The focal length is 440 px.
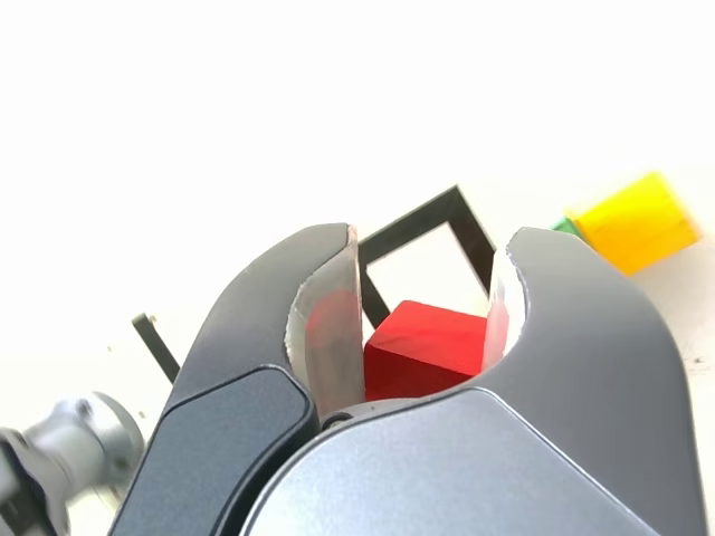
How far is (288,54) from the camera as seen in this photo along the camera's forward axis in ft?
0.904

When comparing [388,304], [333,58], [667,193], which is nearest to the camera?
[667,193]

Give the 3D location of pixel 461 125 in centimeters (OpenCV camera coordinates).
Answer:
(6.3, -8.4, 25.6)

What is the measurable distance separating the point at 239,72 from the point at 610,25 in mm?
218

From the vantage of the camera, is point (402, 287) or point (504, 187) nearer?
point (504, 187)

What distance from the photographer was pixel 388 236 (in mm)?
285

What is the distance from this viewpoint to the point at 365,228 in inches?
11.35

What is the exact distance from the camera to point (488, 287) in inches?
10.81

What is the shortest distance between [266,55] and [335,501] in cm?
28.6

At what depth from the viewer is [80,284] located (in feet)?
1.233

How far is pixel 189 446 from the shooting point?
0.209 feet

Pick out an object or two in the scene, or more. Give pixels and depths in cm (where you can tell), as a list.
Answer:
- red cube [430,347]
- yellow cube [636,221]: 20.6 cm

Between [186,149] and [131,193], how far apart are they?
6.4 cm

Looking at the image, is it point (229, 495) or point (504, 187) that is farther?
point (504, 187)

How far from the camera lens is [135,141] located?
32.4 cm

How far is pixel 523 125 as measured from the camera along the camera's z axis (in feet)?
0.808

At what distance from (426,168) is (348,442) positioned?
0.230m

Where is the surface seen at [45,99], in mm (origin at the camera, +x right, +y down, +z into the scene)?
(-243, -133, 339)
